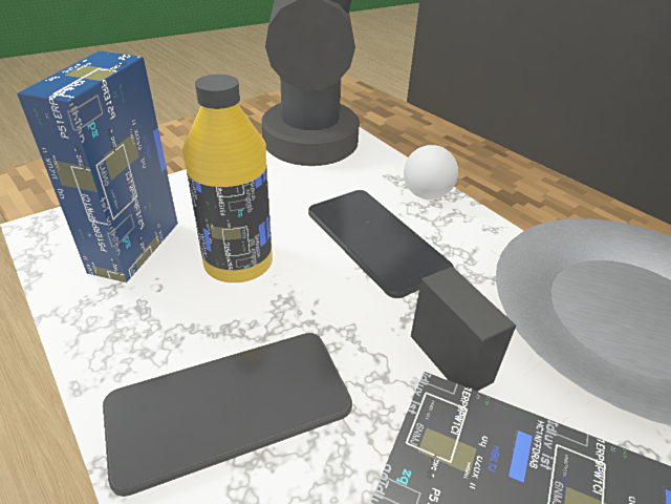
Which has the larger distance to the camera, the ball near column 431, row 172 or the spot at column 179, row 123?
the spot at column 179, row 123
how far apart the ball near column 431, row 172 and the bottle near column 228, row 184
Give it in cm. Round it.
about 22cm
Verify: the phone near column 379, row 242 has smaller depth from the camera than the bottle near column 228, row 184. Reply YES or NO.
NO
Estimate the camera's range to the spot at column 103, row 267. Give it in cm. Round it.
about 42cm
